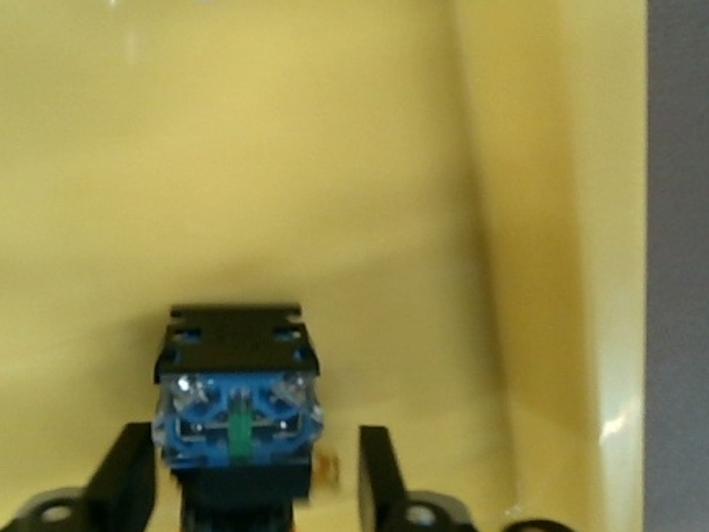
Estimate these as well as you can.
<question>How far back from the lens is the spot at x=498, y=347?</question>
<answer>Roughly 18.3 cm.</answer>
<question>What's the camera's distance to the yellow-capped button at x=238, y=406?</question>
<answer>Its depth is about 13.9 cm.</answer>
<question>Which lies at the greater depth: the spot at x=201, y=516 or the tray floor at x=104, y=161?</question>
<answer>The spot at x=201, y=516, by depth.</answer>
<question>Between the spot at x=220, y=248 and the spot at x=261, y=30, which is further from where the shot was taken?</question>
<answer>I think the spot at x=220, y=248.</answer>
